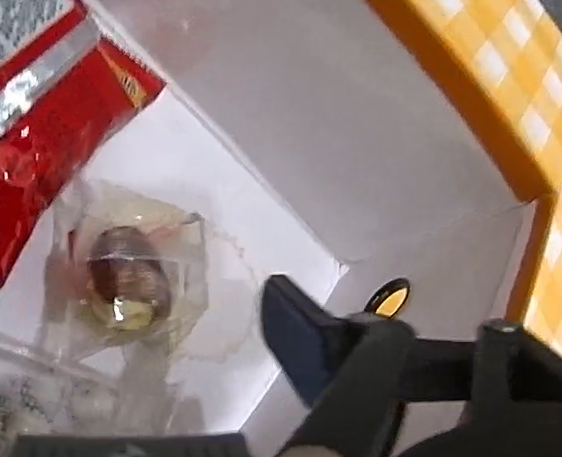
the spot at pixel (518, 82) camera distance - 41.1 cm
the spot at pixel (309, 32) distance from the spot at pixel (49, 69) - 8.6 cm
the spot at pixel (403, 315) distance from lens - 20.6 cm
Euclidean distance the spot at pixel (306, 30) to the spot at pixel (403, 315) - 9.8 cm
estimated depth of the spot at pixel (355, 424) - 7.2 cm
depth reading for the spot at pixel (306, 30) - 18.9 cm
